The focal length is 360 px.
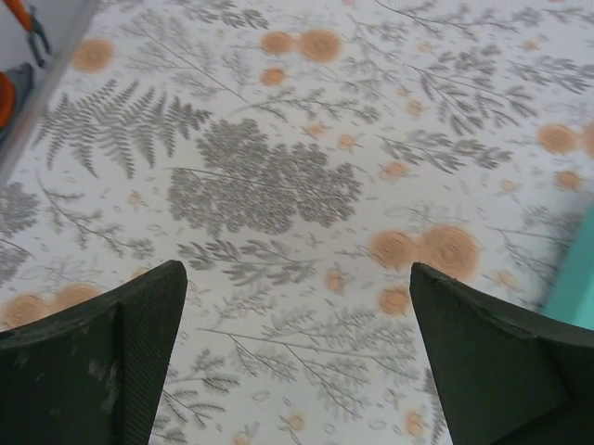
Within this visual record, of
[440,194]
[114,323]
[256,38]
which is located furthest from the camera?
[256,38]

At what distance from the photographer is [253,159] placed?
30.6 cm

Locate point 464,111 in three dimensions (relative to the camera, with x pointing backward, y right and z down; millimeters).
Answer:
(-314, 149, -97)

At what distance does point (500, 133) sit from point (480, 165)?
0.121ft

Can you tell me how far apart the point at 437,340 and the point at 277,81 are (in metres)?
0.278

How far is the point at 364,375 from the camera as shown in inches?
9.90

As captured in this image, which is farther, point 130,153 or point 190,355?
point 130,153

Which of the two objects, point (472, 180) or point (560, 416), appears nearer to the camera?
point (560, 416)

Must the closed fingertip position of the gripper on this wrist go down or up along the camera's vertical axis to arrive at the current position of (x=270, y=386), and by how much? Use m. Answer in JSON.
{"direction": "down", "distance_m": 0.094}

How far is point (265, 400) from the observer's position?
0.249m

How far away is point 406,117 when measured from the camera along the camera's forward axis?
1.030ft

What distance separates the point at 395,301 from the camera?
10.48 inches

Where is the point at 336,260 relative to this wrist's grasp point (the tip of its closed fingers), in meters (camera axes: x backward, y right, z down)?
(-0.128, 0.031, 0.009)

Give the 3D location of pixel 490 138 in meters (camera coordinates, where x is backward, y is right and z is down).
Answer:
(-0.305, 0.166, -0.072)

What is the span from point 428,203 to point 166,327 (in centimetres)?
22.8

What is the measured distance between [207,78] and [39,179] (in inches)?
6.69

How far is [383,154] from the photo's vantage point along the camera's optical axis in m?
0.303

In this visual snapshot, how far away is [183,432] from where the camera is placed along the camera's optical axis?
244mm

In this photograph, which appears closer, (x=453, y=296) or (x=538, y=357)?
(x=538, y=357)

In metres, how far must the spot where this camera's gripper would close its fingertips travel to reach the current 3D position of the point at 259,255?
0.134

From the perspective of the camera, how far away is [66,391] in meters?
0.074

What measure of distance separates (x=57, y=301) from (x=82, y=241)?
0.049 m

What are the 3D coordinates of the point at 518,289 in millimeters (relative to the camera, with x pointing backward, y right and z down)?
(-266, 166, 49)

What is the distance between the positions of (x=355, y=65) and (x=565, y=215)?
21.6 cm

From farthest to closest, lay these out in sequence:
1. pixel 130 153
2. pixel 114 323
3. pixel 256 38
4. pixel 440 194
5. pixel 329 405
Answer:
pixel 256 38, pixel 130 153, pixel 440 194, pixel 329 405, pixel 114 323

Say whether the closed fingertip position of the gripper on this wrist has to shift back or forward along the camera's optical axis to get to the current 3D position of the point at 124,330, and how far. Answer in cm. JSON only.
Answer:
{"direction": "back", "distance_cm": 5.1}

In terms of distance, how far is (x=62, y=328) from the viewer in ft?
0.258
